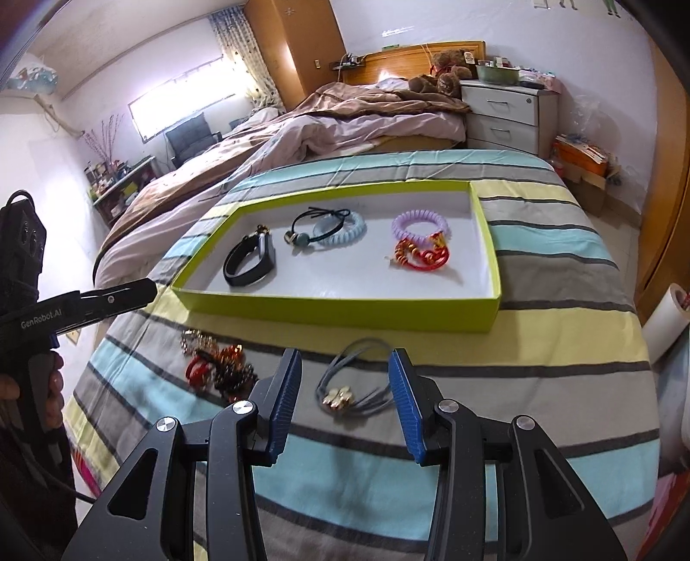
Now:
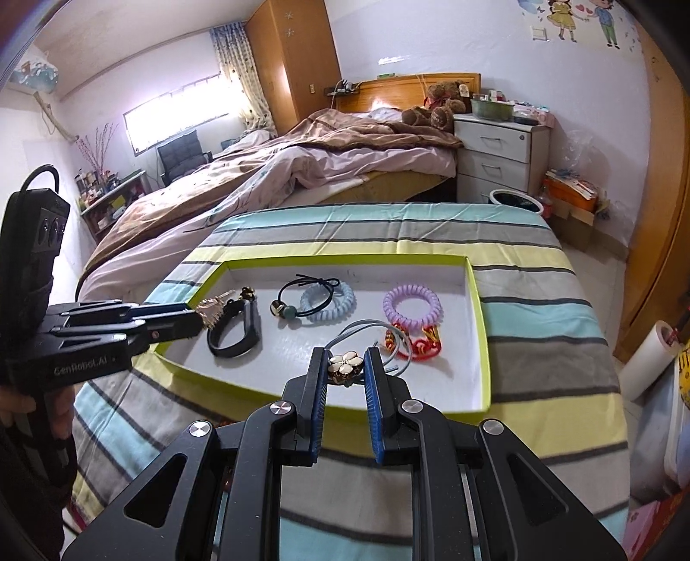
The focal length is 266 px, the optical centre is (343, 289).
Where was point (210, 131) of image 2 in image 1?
[218, 113]
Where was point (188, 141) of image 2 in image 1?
[196, 124]
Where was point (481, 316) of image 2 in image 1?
[485, 224]
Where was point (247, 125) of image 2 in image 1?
[255, 104]
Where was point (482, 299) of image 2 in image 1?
[489, 222]
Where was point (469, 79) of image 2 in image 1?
[473, 46]
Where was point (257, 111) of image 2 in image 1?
[264, 89]
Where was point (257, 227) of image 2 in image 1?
[270, 183]
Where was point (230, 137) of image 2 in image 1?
[238, 117]
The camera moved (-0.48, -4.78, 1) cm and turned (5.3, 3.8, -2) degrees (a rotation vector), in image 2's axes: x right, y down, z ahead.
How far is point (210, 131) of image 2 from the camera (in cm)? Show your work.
Match in image 1: (218, 113)
Lens distortion: too large to triangulate
Estimated depth ≈ 222.5 cm
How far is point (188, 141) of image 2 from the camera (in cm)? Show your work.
Match in image 1: (196, 124)
Lens distortion: too large to triangulate
Estimated depth ≈ 200.9 cm
